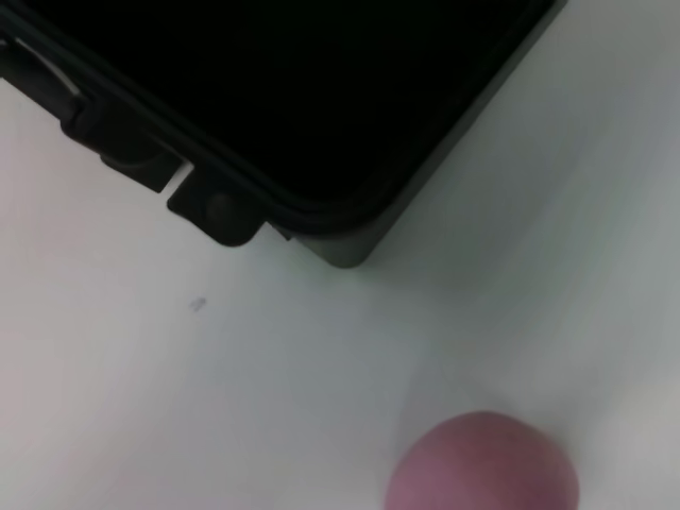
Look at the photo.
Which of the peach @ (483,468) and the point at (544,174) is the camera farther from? the point at (544,174)
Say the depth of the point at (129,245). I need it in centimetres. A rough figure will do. around 24 centimetres
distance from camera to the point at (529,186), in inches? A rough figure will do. around 9 inches
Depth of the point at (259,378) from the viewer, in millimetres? around 233 millimetres
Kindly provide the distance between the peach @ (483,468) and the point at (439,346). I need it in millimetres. around 43 millimetres
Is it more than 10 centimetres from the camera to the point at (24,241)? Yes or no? yes
